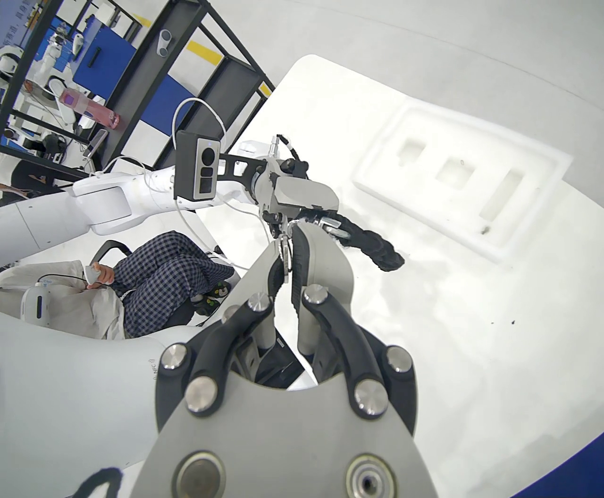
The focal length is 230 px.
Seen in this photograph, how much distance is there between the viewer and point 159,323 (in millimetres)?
883

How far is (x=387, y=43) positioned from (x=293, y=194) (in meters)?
1.448

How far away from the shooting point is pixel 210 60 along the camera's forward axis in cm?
174.7

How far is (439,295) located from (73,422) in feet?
1.899

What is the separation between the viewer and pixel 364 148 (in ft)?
1.675

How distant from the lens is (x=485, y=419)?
33.9 cm

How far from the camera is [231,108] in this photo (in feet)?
3.453

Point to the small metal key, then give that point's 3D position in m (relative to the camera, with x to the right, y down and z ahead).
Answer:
[285,250], at (-0.005, 0.006, 0.121)

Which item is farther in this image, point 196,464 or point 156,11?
point 156,11

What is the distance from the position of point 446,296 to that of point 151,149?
250.1 centimetres

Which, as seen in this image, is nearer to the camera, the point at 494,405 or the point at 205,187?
the point at 205,187

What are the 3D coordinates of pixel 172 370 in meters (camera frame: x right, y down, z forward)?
(-0.036, 0.038, 0.063)

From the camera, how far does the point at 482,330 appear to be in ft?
1.199

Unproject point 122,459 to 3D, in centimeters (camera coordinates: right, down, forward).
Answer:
(-25.8, 33.2, 30.0)

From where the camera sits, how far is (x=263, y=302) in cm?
8.5

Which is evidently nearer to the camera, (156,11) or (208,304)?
(208,304)

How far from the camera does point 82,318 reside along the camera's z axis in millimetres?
786

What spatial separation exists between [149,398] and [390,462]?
445mm
